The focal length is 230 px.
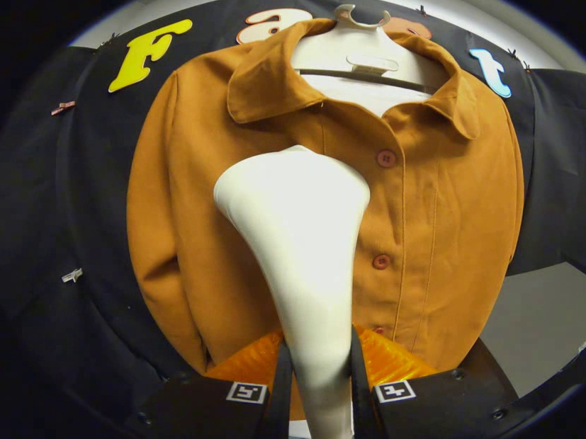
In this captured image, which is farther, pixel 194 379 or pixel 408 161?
pixel 408 161

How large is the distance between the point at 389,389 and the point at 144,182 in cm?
22.4

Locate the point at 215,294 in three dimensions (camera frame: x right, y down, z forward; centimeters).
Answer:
(-6.9, 7.3, 18.4)

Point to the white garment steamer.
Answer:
(299,234)

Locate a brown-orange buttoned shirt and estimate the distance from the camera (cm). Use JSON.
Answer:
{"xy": [444, 198], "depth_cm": 17.4}

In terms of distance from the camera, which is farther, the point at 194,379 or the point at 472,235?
the point at 472,235

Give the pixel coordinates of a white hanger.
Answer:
(363, 32)

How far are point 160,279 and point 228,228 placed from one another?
0.087 metres

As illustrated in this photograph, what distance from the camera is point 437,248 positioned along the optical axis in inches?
7.25

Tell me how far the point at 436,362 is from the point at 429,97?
36.5 cm

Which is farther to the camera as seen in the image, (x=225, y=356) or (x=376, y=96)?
(x=225, y=356)

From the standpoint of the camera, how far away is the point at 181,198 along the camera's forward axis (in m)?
0.169

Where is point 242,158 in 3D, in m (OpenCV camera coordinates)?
(-0.039, -0.053, 0.168)

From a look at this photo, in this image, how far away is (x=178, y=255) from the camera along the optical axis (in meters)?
0.180

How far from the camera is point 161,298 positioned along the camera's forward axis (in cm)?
17.9

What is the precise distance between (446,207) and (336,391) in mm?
188

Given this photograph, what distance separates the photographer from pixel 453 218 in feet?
0.582

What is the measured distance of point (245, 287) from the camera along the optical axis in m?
0.185

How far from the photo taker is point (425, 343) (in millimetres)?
209

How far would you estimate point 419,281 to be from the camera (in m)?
0.192
